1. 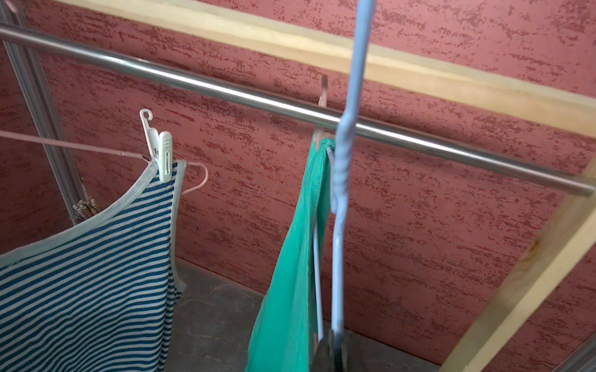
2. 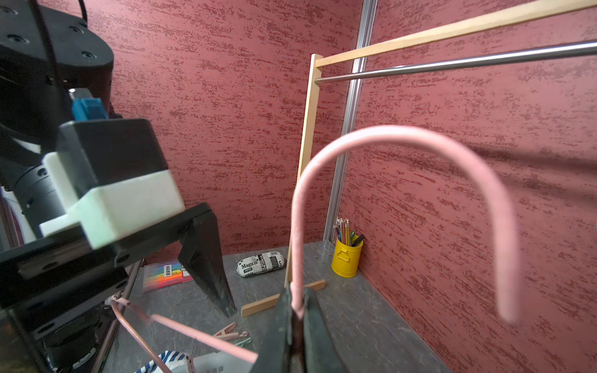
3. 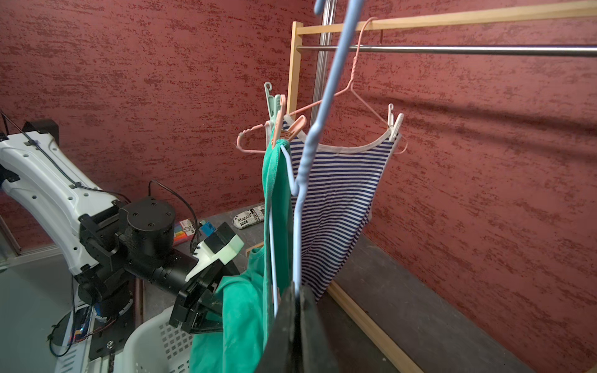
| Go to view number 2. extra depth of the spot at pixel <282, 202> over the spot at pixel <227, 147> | 5.6in |
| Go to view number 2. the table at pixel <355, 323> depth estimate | 22.5in |
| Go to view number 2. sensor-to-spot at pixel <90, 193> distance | 3.0in |
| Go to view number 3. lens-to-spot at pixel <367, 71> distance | 27.8in |
